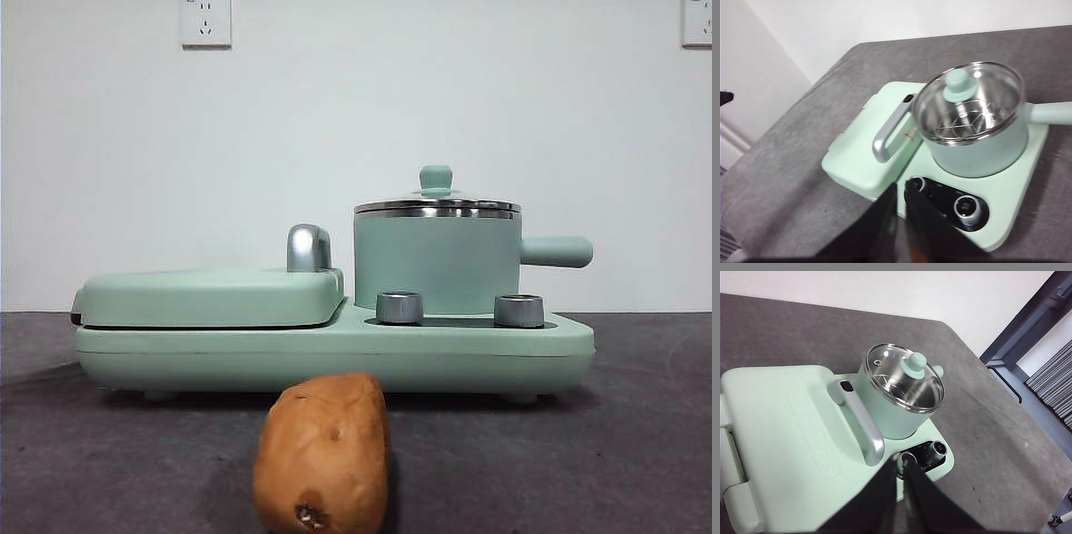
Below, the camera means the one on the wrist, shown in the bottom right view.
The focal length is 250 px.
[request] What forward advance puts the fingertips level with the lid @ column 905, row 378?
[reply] Approx. 315 millimeters.
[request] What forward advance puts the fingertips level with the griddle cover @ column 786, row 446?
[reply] Approx. 166 millimeters.
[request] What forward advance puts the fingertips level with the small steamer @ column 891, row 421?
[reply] Approx. 266 millimeters.
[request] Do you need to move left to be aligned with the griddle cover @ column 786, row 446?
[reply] Yes.
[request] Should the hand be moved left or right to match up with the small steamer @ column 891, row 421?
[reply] Left.
